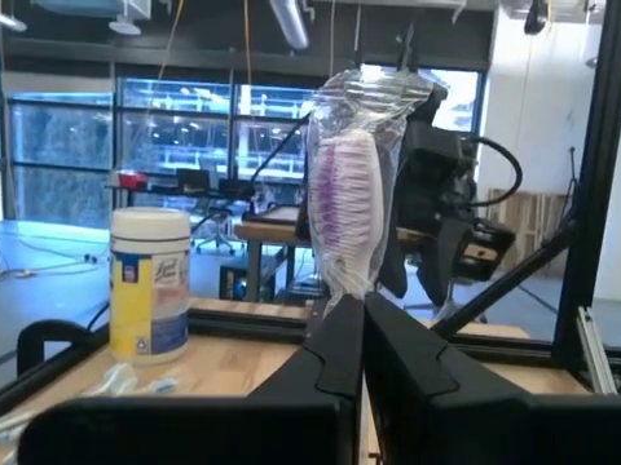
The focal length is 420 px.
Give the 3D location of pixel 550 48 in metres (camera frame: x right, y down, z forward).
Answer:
(2.458, -1.886, 4.172)

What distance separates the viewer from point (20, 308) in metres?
2.959

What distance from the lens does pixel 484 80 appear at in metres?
4.441

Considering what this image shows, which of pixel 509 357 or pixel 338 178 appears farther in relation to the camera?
pixel 509 357

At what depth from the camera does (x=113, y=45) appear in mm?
4680

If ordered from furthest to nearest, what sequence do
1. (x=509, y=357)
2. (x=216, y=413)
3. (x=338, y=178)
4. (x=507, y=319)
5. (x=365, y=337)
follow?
1. (x=507, y=319)
2. (x=509, y=357)
3. (x=338, y=178)
4. (x=365, y=337)
5. (x=216, y=413)

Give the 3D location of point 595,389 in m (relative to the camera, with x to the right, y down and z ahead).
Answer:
(0.404, 0.223, 0.570)

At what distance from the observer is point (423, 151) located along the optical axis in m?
0.326

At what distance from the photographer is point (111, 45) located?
4.681m

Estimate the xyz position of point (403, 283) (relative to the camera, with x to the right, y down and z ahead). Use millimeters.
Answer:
(64, 35, 287)

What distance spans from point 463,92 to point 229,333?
4.473 m

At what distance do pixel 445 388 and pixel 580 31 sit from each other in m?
5.291

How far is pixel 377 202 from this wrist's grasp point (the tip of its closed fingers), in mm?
38

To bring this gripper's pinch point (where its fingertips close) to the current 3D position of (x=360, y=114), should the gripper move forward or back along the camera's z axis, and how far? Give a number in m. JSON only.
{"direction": "forward", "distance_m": 0.034}

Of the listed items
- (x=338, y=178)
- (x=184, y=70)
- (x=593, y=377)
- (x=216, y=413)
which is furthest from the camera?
(x=184, y=70)

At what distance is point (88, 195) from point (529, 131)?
4.968 meters

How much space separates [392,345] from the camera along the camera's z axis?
7.5cm

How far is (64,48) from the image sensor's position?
15.601ft

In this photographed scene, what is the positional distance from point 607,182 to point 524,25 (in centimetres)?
444.8

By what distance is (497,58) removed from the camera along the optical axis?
4.281 meters

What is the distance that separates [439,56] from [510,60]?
72.4 cm

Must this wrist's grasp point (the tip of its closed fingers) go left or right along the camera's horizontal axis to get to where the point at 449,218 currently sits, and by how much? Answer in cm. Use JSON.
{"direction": "right", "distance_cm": 10.0}

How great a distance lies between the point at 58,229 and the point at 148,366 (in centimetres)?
506.6

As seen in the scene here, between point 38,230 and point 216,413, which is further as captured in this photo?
point 38,230

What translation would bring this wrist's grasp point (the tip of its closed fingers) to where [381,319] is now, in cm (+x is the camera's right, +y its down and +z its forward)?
(0.0, -0.2, -2.3)

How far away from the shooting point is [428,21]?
14.408ft
